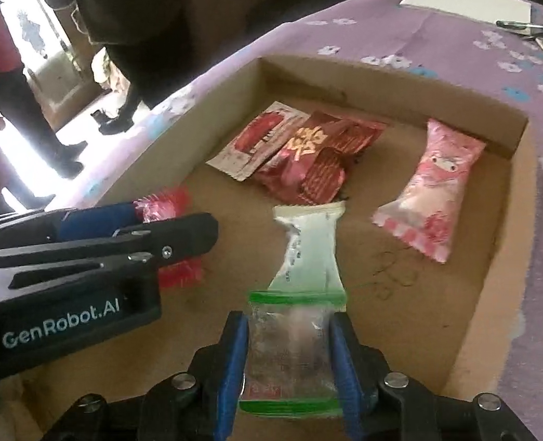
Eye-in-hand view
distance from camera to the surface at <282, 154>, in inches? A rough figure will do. The camera is 7 inches from the surface at <282, 154>.
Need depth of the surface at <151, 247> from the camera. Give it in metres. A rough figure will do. I'd estimate 0.11 metres.
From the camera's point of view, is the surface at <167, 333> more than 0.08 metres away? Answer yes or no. yes
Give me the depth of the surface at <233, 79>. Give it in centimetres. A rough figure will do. The depth is 22 centimetres.
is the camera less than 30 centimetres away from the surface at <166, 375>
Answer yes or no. yes
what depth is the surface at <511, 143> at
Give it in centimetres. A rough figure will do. 15 centimetres.
